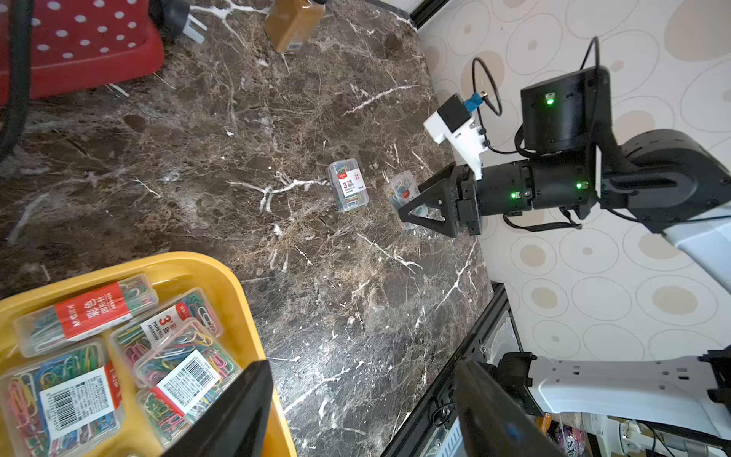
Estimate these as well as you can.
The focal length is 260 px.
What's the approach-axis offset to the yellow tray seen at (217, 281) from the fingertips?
5.0 inches.
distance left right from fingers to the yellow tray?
That's 5.3 inches left.
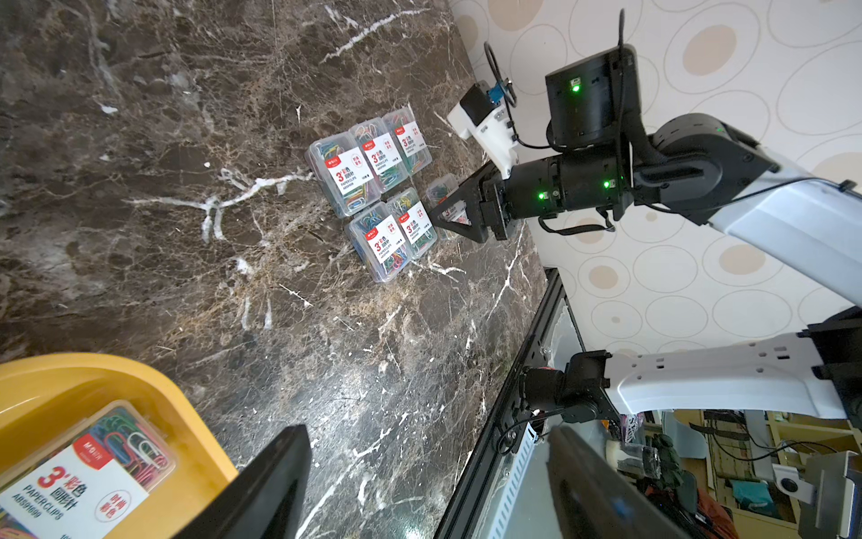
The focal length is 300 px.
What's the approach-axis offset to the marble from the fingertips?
5.1 inches.
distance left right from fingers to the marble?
That's 6.9 inches left.
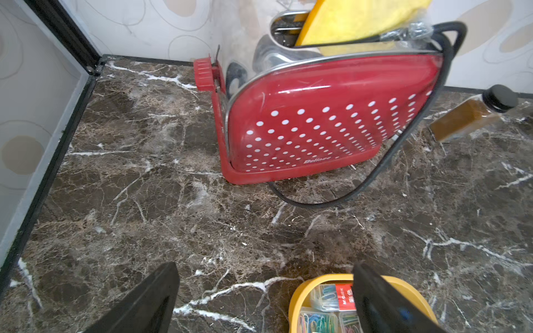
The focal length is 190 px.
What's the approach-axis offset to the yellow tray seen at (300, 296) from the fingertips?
2.2 inches.
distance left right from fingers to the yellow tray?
That's 1.5 inches right.
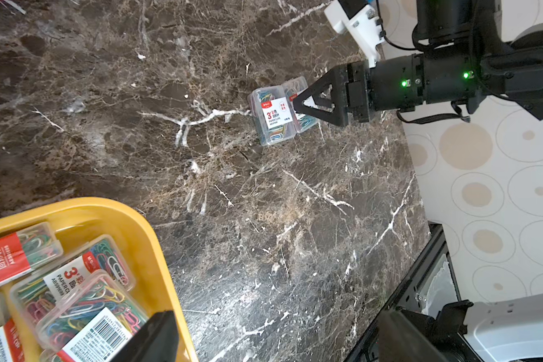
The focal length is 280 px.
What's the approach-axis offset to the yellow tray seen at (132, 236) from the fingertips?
4.6 inches.
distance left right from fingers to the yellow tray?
That's 4.6 inches left.
